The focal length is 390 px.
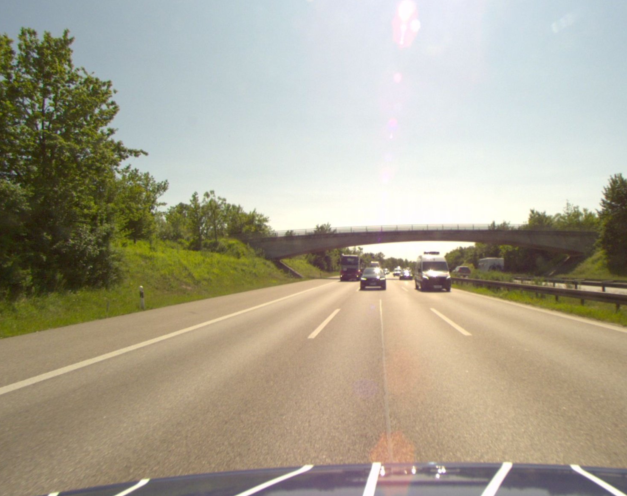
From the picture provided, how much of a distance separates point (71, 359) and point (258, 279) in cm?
3513

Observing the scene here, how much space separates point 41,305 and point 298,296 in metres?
11.7

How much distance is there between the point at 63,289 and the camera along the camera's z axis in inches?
762

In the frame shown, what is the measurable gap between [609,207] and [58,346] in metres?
55.3

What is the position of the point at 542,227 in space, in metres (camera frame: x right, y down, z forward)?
(37.33, -3.35, 57.53)

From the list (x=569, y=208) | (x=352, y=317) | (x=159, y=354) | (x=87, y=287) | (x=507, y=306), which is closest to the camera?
(x=159, y=354)

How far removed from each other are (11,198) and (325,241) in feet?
163

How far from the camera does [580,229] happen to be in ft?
185

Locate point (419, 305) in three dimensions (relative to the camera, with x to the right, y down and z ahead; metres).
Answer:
(4.63, 2.49, 16.03)

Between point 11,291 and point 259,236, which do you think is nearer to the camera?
point 11,291

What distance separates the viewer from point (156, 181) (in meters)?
60.4

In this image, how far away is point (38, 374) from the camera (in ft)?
24.6

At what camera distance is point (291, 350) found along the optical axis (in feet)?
26.6

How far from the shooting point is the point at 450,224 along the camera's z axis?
6059 cm

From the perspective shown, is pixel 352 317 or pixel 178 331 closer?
pixel 178 331

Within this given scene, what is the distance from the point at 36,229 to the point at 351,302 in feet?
45.5

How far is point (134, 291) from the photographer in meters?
23.9

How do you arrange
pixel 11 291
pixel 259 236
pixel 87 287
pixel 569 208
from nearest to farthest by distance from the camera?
pixel 11 291
pixel 87 287
pixel 259 236
pixel 569 208

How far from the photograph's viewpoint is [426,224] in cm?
6142

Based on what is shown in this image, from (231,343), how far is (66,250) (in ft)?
46.0

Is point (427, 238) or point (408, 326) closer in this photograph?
point (408, 326)

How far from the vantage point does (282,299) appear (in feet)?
70.4

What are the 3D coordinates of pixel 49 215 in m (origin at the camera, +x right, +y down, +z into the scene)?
(-11.40, -1.33, 19.53)
